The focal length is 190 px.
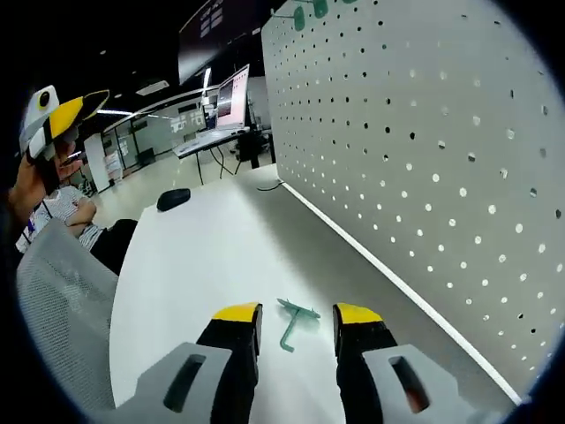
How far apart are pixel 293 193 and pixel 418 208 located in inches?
10.75

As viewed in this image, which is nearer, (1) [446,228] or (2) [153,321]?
(1) [446,228]

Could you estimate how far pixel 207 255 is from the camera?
24.7cm

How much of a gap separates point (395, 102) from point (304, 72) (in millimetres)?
149

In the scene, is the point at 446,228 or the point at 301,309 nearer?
the point at 446,228

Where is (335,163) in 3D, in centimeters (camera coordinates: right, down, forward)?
(5.1, -6.5, 22.0)

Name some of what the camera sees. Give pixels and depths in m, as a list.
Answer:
- loose green hook [293,321]: 0.156 m
- table [195,265]: 0.231 m
- pegboard [424,150]: 0.107 m

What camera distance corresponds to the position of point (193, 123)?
16.649ft

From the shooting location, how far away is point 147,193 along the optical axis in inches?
120.87

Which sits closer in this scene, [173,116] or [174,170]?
[174,170]

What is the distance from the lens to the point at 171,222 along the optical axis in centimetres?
33.9

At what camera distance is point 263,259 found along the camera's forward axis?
235 millimetres

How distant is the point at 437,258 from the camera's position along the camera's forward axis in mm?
121

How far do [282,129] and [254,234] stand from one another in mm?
200

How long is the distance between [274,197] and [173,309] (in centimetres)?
27.5

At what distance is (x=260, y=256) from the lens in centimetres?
23.9

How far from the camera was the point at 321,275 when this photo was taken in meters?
0.204

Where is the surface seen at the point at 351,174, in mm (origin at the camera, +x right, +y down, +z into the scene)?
(65, -47, 197)
